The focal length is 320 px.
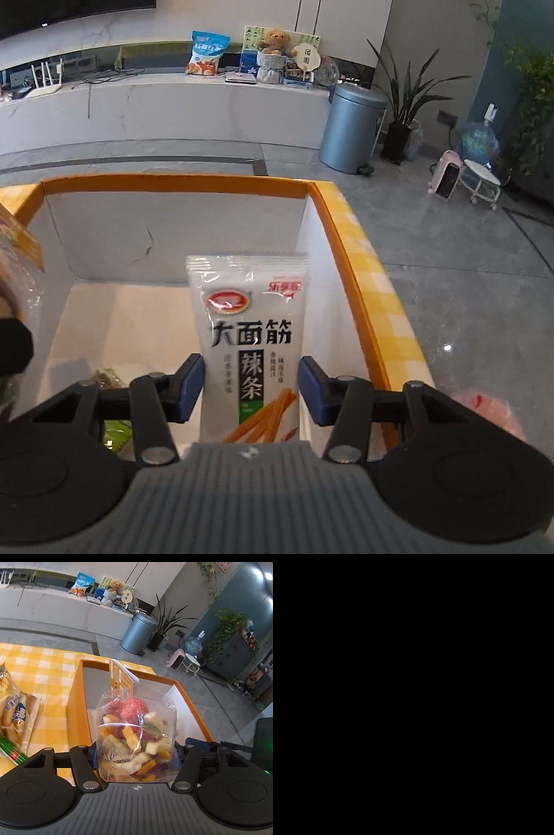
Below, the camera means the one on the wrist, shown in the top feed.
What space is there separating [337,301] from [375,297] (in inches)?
0.95

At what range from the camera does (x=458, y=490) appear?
4.4 cm

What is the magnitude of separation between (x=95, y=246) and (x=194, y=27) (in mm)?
1584

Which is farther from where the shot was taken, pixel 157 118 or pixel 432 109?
pixel 432 109

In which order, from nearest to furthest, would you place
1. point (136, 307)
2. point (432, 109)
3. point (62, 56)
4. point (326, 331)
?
point (326, 331)
point (136, 307)
point (62, 56)
point (432, 109)

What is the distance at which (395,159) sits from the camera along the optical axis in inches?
63.99

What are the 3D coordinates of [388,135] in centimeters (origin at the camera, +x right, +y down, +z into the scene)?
(61.7, -76.9, 155.2)

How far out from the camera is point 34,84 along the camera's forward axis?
1132 mm

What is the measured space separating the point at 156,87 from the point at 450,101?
5.673 feet

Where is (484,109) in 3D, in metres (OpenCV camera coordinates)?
(1.414, -1.124, 1.598)

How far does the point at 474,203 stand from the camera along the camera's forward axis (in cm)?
152.1

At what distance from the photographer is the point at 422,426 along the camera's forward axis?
0.065 metres

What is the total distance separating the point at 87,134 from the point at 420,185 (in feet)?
5.614

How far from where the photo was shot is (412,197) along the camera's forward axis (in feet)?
4.522

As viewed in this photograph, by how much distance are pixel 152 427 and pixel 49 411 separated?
0.106ft

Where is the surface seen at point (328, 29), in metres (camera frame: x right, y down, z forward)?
(0.293, -1.291, 1.281)

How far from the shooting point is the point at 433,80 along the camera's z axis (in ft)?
4.844

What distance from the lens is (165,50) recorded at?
1.268 metres

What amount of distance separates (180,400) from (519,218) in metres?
2.220

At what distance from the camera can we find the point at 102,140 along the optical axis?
1325 mm

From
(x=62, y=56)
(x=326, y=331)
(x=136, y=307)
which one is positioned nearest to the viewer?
(x=326, y=331)

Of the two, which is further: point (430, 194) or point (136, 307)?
point (430, 194)

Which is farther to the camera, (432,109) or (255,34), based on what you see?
(432,109)
